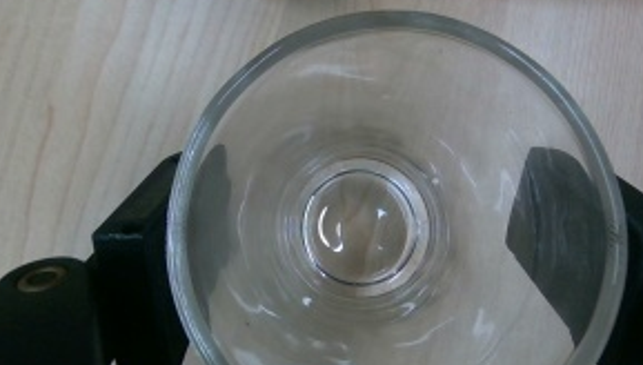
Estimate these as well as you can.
Hey, which is nearer the camera, the surface at x=176, y=357 or the surface at x=38, y=101?
Between the surface at x=176, y=357 and the surface at x=38, y=101, the lens is nearest to the surface at x=176, y=357.
Find the real distance, not the image one, between the surface at x=176, y=357 and the surface at x=261, y=5.
The vector from the surface at x=176, y=357 to the surface at x=261, y=5 has a length of 0.159 m.
What's the depth of the surface at x=630, y=105 in this frame?
Along the camera's viewing axis, the surface at x=630, y=105 is 0.192 m out.
Camera-to-surface at x=530, y=52 range?
The camera sees the surface at x=530, y=52 at a depth of 0.195 m.
what is distance of the surface at x=261, y=5 to the camera
The range from the camera to the surface at x=261, y=5 is 0.200 m.
Depth of the surface at x=107, y=185 from the viewer?
The surface at x=107, y=185 appears at a camera distance of 0.195 m.
distance from camera to the surface at x=501, y=7?
The camera is separated from the surface at x=501, y=7 by 0.196 m.
